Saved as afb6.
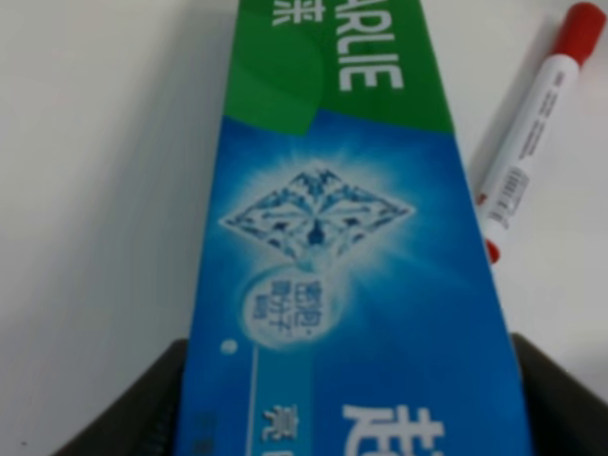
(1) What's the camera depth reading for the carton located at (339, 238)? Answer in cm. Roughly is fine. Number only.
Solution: 11
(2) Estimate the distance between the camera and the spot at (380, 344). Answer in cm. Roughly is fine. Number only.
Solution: 9
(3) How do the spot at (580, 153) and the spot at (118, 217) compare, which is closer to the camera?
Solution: spot at (118, 217)
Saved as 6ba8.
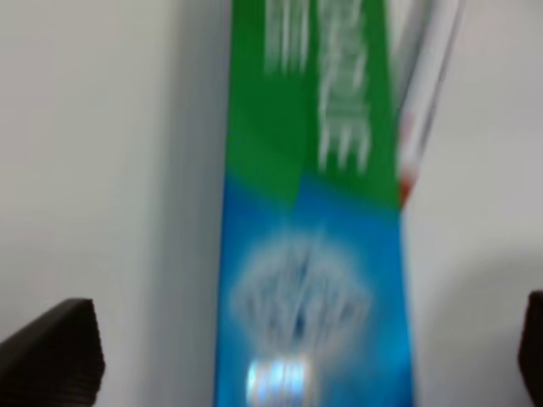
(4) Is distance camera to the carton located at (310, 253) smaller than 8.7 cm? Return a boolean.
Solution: false
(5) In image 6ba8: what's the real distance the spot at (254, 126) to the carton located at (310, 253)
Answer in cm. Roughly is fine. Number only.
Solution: 5
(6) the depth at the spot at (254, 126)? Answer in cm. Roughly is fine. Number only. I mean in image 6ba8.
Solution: 19
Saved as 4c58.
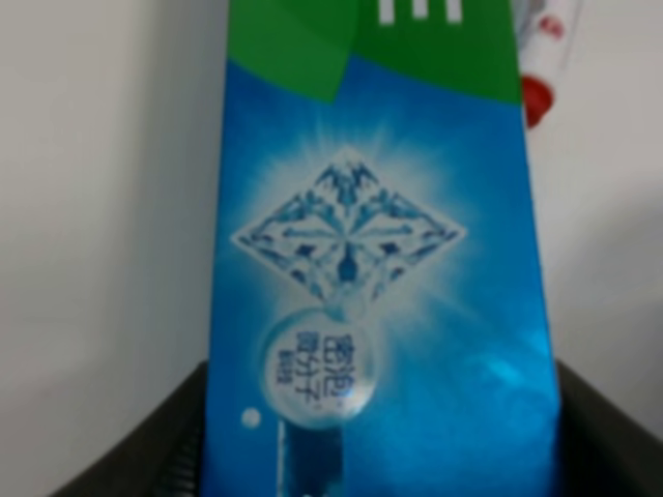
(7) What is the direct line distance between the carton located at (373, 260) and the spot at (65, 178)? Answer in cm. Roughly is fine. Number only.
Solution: 8
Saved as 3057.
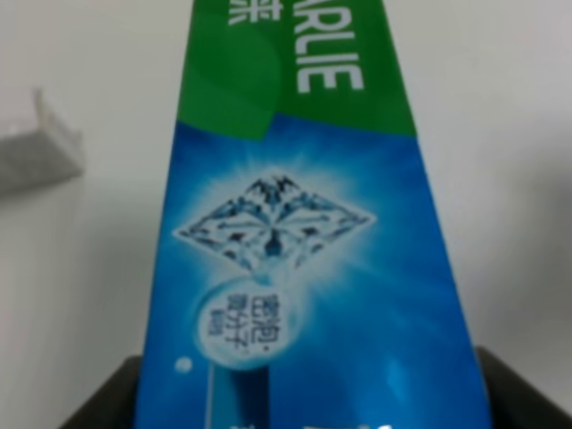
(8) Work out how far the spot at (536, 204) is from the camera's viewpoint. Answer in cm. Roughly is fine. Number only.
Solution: 39
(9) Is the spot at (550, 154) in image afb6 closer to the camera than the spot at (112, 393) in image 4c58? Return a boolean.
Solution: false
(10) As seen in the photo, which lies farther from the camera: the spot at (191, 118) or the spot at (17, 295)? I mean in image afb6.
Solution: spot at (191, 118)
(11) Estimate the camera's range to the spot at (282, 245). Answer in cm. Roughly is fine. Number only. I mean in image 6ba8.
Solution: 17
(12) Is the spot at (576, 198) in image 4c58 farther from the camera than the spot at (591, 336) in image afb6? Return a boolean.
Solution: false
